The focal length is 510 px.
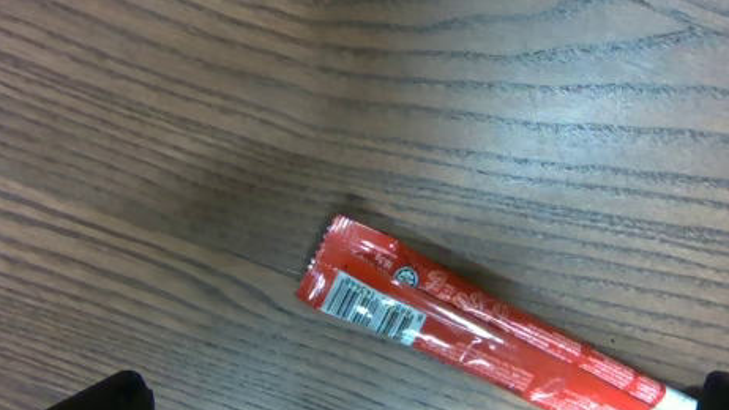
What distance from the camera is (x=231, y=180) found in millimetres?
177

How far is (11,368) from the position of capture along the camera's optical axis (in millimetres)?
196

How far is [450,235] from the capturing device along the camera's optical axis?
0.566ft

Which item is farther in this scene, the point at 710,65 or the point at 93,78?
the point at 93,78

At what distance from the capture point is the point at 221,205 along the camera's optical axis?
0.18 metres

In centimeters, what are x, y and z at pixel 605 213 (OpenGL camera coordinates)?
(8.1, -0.3, -16.6)

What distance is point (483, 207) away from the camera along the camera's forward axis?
0.17 m

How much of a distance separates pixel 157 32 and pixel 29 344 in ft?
0.40

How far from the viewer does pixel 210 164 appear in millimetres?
177

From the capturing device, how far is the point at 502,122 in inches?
6.50

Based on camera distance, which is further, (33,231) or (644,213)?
(33,231)

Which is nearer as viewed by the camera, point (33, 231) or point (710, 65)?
point (710, 65)

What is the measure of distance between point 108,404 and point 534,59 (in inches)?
5.72

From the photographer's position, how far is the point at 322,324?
0.597 feet

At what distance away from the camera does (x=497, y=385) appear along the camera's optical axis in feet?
0.56

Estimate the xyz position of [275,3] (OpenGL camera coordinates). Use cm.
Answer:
(-2.8, 6.3, -16.7)

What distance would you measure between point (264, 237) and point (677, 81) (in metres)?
0.15

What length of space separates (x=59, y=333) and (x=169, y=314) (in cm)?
4.1

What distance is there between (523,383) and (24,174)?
7.21 inches

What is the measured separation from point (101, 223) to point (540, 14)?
0.16 meters

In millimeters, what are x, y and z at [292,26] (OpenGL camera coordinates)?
(-22, 57, -167)
